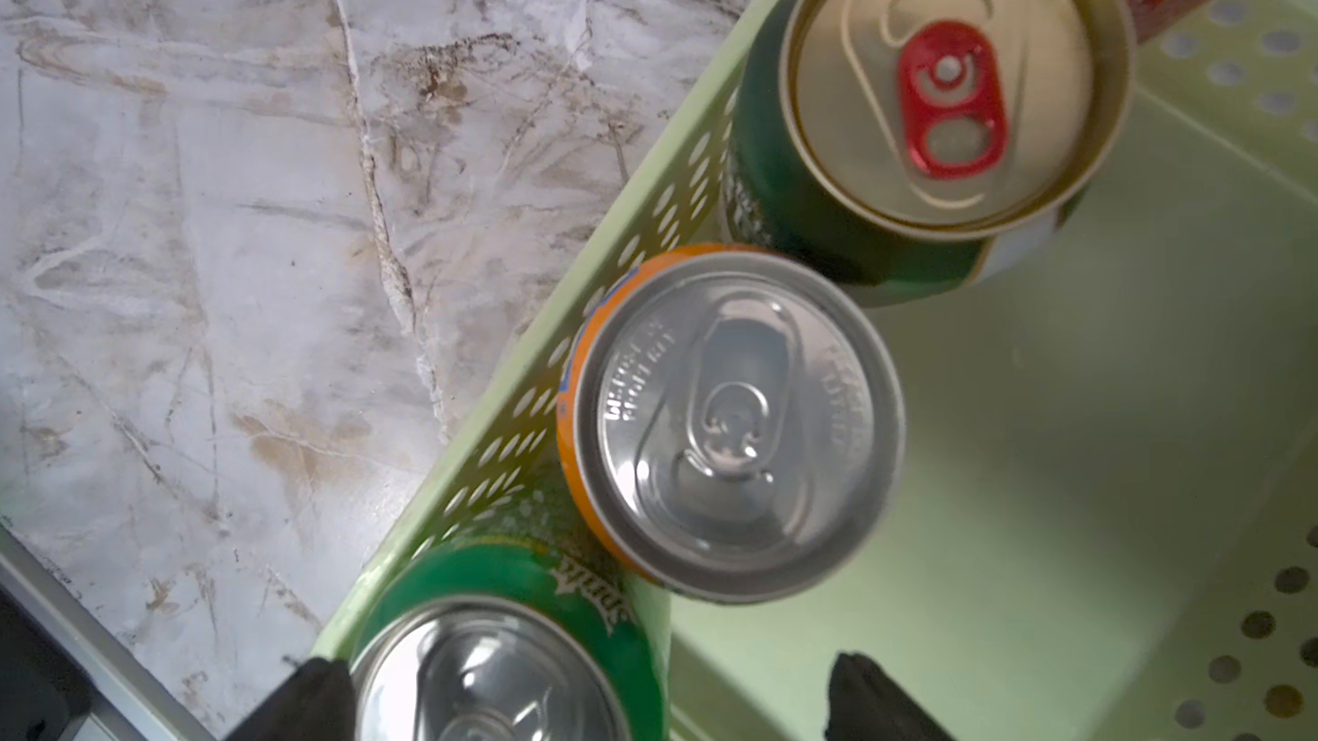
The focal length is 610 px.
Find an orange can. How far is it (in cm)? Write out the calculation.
Position in the image: (731, 396)
Endpoints: (566, 369), (896, 479)
Size in pixels = √((896 − 566)² + (479 − 369)²) = 348 px
True size ≈ 5.7 cm
Distance from the camera = focal length × true size / size in pixels = 610 × 5.7 / 348 = 10.0 cm
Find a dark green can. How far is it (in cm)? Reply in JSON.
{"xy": [509, 669], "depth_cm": 10.6}
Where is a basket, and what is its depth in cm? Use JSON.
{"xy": [1156, 583], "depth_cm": 19.1}
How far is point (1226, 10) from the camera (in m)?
0.167
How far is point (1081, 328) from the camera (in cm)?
19.9
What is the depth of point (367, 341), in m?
0.236
